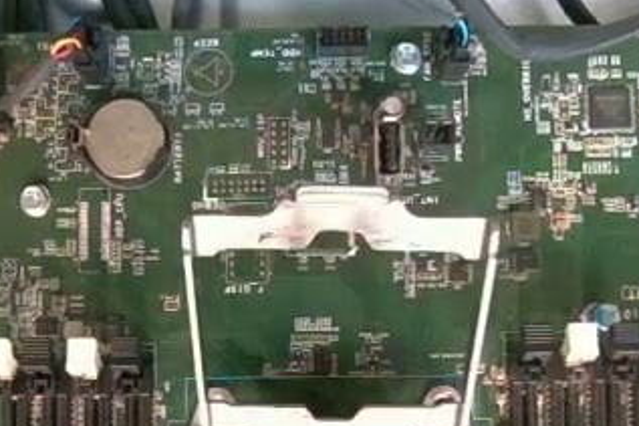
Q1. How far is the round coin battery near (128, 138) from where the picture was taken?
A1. 19.8 centimetres

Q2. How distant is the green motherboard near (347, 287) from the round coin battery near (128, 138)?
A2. 6.6 centimetres

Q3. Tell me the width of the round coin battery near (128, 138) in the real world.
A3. 2.1 centimetres

